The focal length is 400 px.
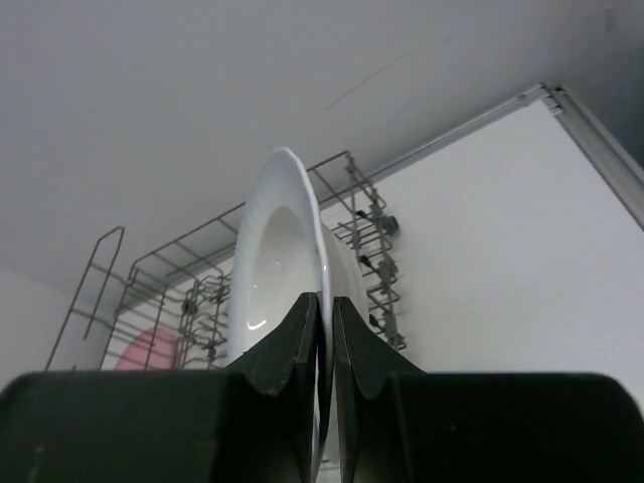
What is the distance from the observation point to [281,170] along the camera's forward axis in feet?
0.682

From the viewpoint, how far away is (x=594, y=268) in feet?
1.474

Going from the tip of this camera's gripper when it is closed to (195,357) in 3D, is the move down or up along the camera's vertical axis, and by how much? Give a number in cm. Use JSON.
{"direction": "down", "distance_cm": 18.9}

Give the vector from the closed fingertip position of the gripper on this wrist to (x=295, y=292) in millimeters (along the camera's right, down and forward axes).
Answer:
(-16, 4, 73)

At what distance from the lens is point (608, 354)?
1.311ft

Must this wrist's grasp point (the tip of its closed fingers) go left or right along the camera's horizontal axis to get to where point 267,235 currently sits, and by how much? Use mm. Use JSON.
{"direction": "left", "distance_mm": 33}

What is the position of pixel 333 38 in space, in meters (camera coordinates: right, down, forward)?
(0.006, -0.322, 0.610)

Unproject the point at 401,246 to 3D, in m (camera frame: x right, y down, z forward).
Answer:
(0.114, -0.001, 0.622)

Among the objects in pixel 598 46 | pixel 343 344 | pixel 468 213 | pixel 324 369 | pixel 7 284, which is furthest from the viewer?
pixel 7 284

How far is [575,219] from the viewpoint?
0.490 meters

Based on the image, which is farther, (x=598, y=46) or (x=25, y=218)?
(x=25, y=218)

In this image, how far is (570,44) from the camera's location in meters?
0.630

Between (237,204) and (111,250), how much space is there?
0.351 m

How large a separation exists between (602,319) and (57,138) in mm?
886

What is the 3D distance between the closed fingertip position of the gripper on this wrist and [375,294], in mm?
452

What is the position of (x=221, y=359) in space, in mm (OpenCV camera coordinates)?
(-189, 199, 694)

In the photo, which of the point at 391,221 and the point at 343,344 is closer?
the point at 343,344

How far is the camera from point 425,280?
566 millimetres

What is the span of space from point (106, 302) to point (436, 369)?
0.970 m

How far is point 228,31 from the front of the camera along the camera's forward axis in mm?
595

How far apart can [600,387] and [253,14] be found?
66.6cm

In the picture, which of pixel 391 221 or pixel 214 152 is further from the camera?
pixel 214 152

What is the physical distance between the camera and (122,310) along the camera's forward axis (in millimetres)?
1061

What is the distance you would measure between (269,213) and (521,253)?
40.0cm

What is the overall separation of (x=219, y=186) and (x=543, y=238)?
599 mm

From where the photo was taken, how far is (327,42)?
2.014ft

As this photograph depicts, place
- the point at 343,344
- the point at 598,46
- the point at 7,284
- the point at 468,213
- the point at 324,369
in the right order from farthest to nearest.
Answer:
the point at 7,284, the point at 598,46, the point at 468,213, the point at 324,369, the point at 343,344
